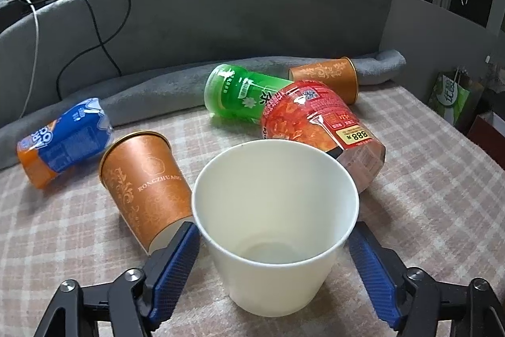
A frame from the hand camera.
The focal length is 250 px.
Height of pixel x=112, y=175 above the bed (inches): 2.2
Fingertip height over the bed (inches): 2.5
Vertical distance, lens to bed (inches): 7.0
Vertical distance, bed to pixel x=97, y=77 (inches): 2.5
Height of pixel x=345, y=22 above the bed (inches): 4.0
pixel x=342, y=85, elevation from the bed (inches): 1.7
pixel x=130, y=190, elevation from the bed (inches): 2.2
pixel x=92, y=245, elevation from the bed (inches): 0.0
